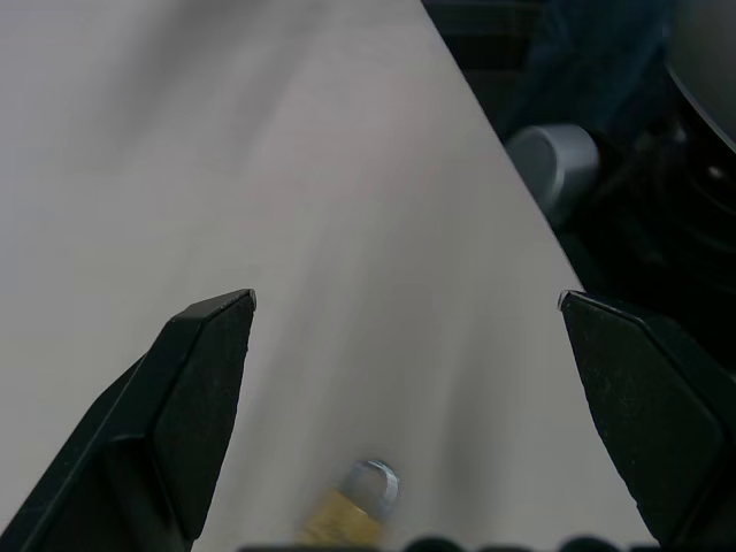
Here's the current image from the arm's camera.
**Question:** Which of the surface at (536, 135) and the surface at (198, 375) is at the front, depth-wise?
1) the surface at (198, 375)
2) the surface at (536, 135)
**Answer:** 1) the surface at (198, 375)

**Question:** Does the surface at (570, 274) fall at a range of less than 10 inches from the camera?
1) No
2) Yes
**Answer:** 2) Yes

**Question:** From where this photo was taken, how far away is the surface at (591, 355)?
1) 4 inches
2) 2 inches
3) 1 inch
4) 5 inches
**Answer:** 1) 4 inches

